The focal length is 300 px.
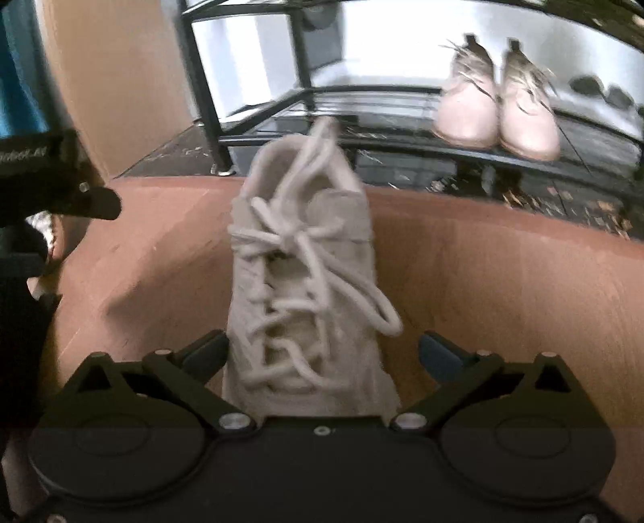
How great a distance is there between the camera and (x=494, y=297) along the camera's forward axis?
21.2 cm

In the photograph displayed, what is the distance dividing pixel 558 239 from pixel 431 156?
165 millimetres

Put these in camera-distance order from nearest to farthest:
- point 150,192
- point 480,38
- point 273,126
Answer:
point 150,192 < point 273,126 < point 480,38

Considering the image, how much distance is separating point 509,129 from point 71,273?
0.62 meters

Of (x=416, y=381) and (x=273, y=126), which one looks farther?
(x=273, y=126)

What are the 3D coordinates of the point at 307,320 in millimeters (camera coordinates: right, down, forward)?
(-6, 21, 112)

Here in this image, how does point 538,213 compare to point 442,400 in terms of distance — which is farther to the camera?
point 538,213

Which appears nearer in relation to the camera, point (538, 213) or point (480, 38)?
point (538, 213)

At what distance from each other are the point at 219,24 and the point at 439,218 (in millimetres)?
735

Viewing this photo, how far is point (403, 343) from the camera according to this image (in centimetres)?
20.1

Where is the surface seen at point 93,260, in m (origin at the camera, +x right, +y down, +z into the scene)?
(-0.338, -0.006, 0.345)

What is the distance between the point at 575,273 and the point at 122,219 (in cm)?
60.7

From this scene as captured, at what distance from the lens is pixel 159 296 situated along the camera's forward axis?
0.27 m

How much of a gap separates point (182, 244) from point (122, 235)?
0.14 m

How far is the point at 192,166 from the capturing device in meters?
0.51

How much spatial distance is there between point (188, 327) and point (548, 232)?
0.36 meters

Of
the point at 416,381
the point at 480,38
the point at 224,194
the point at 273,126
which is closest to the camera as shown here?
the point at 416,381

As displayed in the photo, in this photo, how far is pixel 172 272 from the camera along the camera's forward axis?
292 millimetres

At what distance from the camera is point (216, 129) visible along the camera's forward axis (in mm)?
387

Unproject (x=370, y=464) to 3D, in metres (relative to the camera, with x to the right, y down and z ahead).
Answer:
(0.008, 0.036, 0.045)

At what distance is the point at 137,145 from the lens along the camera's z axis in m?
0.60

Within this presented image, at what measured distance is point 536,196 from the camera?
29.3 centimetres

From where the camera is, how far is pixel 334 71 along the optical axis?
1.07 m
